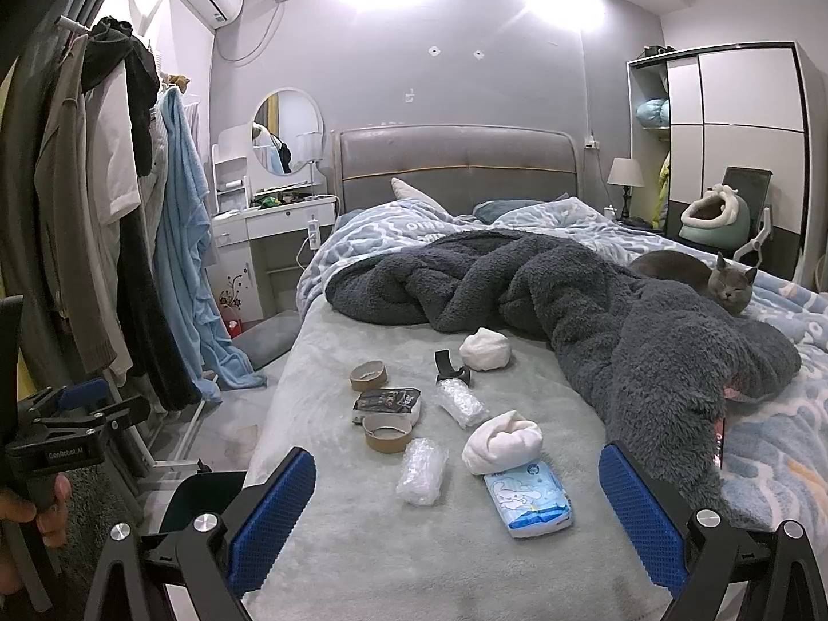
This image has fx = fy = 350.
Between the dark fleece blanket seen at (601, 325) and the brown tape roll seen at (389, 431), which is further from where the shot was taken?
dark fleece blanket
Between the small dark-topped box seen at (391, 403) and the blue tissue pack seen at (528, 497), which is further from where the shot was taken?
small dark-topped box
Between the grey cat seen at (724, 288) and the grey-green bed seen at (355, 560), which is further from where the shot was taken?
grey cat
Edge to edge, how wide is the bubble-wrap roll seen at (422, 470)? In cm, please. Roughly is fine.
4
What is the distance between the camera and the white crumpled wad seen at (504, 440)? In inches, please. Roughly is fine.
11
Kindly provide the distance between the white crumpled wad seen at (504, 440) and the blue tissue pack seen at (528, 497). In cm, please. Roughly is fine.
5
